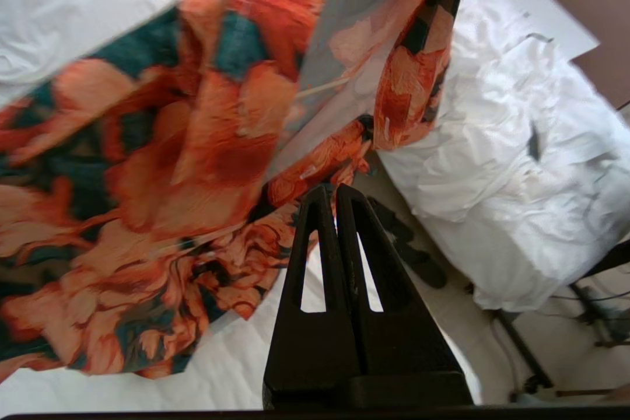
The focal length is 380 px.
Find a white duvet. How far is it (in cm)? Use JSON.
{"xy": [525, 216], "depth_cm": 111.7}
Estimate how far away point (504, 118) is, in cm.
112.1
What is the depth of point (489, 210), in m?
1.151
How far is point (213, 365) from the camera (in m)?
0.640
